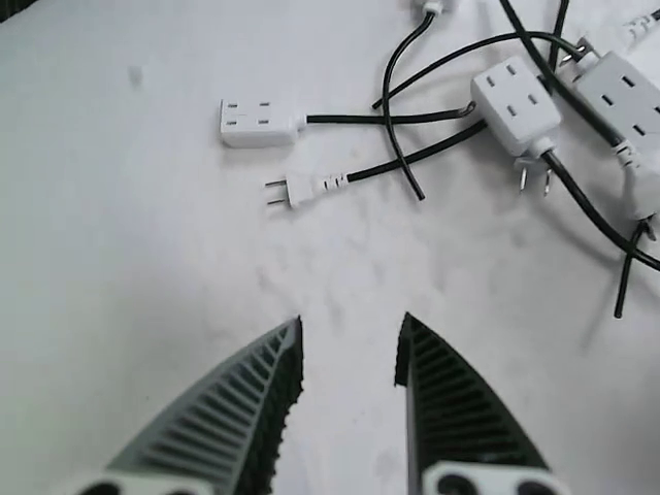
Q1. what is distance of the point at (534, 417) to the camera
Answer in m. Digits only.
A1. 0.243

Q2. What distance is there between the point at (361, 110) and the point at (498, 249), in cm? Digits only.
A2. 12.2

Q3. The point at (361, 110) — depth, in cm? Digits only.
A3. 30.0

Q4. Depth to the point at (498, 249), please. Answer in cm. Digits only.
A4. 26.2

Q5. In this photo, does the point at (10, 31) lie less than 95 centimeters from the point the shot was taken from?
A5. yes

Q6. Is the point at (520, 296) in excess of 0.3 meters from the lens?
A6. no

